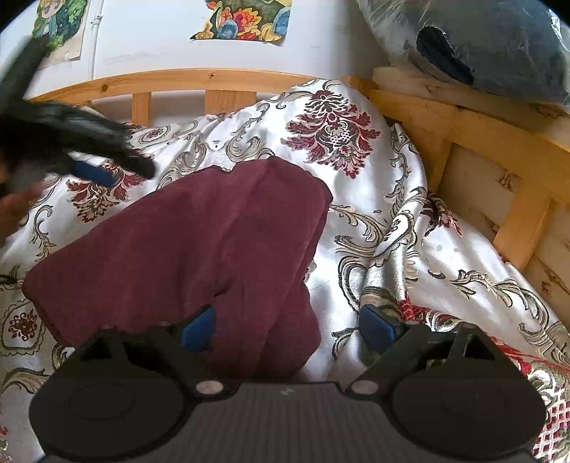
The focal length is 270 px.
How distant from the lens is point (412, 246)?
0.659 feet

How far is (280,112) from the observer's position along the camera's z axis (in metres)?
0.42

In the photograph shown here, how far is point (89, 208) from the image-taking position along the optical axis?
0.31 meters

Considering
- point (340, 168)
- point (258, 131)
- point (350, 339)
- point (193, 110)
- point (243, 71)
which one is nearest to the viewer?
point (350, 339)

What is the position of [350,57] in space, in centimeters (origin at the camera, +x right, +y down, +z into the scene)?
(16.0, -48.9, 54.2)

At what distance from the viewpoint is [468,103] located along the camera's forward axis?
25.1cm

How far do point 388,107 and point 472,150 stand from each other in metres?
0.24

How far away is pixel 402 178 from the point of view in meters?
0.33

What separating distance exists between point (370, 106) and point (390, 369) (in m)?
0.47

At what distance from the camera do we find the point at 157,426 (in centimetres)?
3.8

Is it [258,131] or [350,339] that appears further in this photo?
[258,131]

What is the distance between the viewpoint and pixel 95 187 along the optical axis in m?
0.34

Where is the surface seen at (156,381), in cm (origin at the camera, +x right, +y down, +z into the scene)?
(-3.3, 3.3, 5.3)

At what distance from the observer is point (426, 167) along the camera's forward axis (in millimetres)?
349

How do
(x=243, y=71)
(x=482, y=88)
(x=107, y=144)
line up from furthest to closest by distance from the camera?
1. (x=243, y=71)
2. (x=482, y=88)
3. (x=107, y=144)

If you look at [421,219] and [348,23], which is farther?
[348,23]

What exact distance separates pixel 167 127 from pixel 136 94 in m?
0.14

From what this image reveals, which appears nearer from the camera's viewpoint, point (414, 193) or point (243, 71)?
point (414, 193)

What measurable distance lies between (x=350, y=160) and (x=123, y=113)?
564 millimetres

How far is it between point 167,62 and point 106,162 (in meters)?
0.34

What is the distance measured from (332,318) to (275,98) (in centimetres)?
45.9

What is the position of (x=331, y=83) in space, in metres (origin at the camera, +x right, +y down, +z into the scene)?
(0.081, -0.309, 0.427)

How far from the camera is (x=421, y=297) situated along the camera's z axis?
0.15 metres
